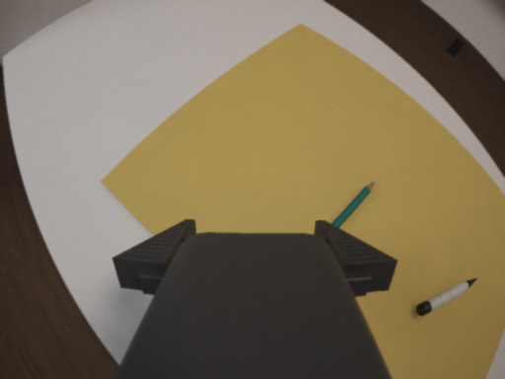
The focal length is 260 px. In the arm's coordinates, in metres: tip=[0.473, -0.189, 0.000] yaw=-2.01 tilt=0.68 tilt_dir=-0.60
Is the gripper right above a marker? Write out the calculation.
Marker: at (444, 297)
Where the gripper would land if lowered vertically: (245, 245)
Error right in the picture ≈ 0.202 m
Error up in the picture ≈ -0.061 m
Picture right, in the arm's axes = (cos(yaw), sin(yaw)) = (cos(-2.01), sin(-2.01)) = (-0.425, -0.905)
Picture up, in the arm's axes = (-sin(yaw), cos(yaw)) = (0.905, -0.425)
Move = error right * picture right + error up * picture up = 0.202 * (-0.425, -0.905) + (-0.061) * (0.905, -0.425) = (-0.141, -0.157) m
Target = tip + move = (0.473, -0.189) + (-0.141, -0.157) = (0.332, -0.346) m
Length of the move = sqrt((-0.141)^2 + (-0.157)^2) = 0.211 m
Lined up (within 0.02 m)? 0.211 >= 0.02, so no
